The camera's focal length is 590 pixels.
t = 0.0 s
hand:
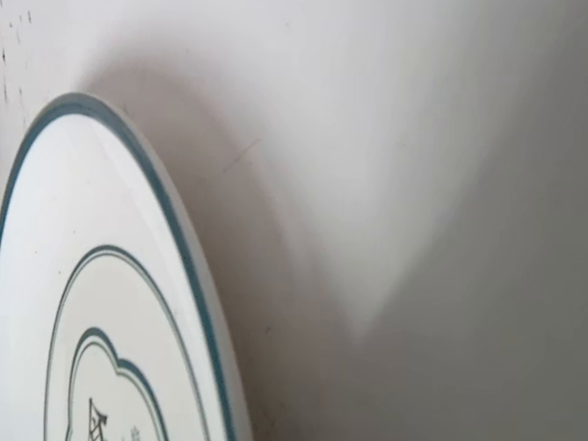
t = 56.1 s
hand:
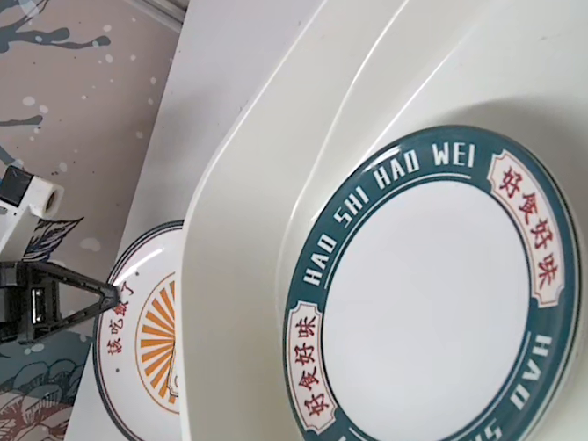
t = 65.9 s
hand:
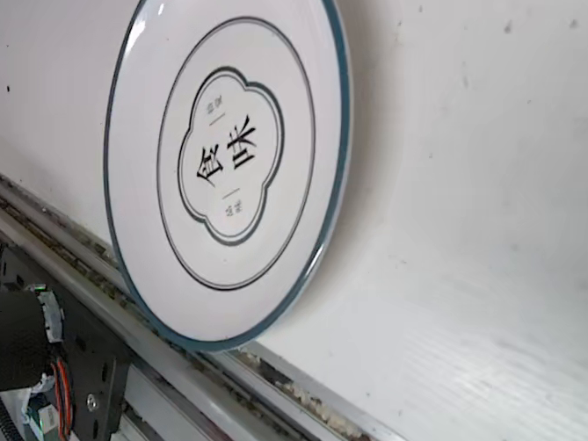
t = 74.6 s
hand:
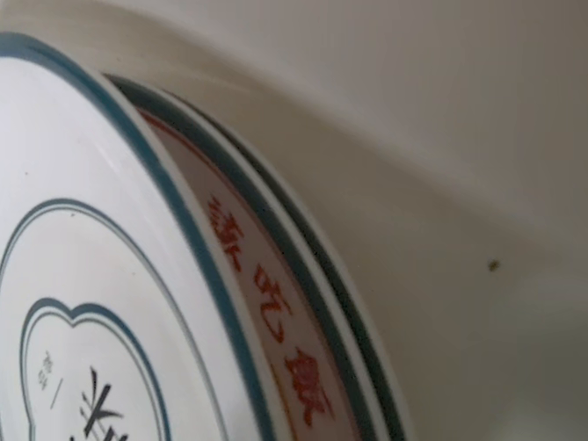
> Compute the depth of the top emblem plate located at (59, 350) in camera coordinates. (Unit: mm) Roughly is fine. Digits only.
151
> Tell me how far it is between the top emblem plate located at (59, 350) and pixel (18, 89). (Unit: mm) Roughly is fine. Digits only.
63
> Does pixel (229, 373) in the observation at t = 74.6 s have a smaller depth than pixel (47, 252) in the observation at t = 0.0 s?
yes
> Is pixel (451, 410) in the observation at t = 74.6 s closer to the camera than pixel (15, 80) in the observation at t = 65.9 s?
yes
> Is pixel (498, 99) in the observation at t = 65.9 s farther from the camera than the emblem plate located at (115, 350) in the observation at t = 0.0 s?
yes
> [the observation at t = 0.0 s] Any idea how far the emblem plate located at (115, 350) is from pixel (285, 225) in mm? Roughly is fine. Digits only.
71
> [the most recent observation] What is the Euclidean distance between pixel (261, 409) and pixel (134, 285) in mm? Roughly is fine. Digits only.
47
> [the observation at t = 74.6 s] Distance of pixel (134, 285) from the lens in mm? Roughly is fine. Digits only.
127
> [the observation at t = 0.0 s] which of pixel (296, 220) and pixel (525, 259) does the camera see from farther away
pixel (296, 220)
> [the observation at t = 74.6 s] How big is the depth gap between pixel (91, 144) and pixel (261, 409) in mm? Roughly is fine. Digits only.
30
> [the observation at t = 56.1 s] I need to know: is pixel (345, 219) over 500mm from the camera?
no
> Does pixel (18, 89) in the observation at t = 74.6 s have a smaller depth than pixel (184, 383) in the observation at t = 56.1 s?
yes
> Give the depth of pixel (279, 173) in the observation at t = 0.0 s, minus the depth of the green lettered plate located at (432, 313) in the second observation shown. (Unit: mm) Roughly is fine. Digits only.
-202
